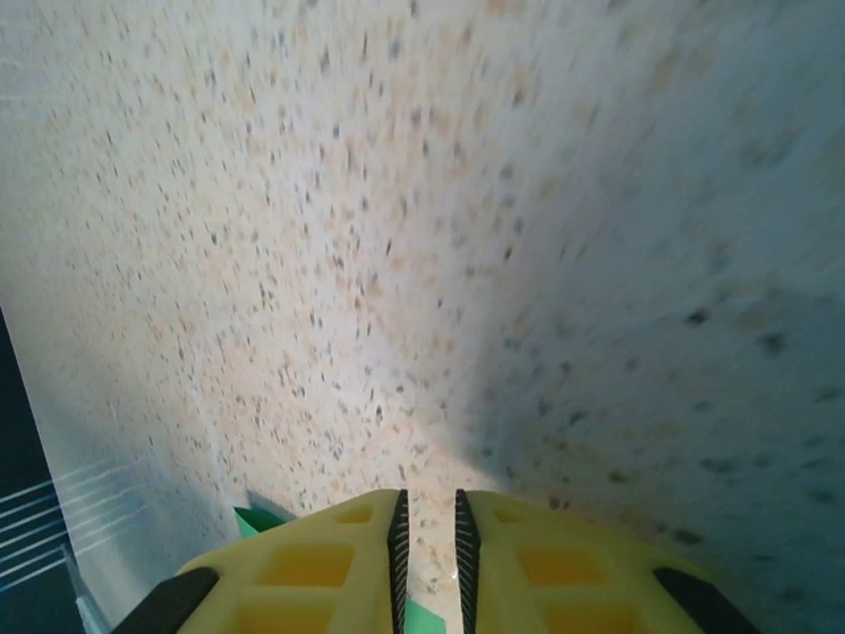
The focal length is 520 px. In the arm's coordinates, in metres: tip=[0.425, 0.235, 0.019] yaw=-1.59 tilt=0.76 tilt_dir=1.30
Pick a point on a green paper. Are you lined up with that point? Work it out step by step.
Green paper: at (254, 521)
Where the gripper would land, going straight down: (471, 486)
Error right in the picture ≈ -0.094 m
Error up in the picture ≈ -0.056 m
Picture right, in the arm's axes = (cos(yaw), sin(yaw)) = (cos(-1.59), sin(-1.59)) = (-0.019, -1.000)
Picture up, in the arm's axes = (-sin(yaw), cos(yaw)) = (1.000, -0.019)
Move = error right × picture right + error up × picture up = -0.094 × (-0.019, -1.000) + (-0.056) × (1.000, -0.019) = (-0.054, 0.095) m
New position = tip + move = (0.425, 0.235) + (-0.054, 0.095) = (0.371, 0.330) m
Length of the move = √((-0.054)² + 0.095²) = 0.109 m
Lined up (within 0.02 m)? 0.109 ≥ 0.02, so no
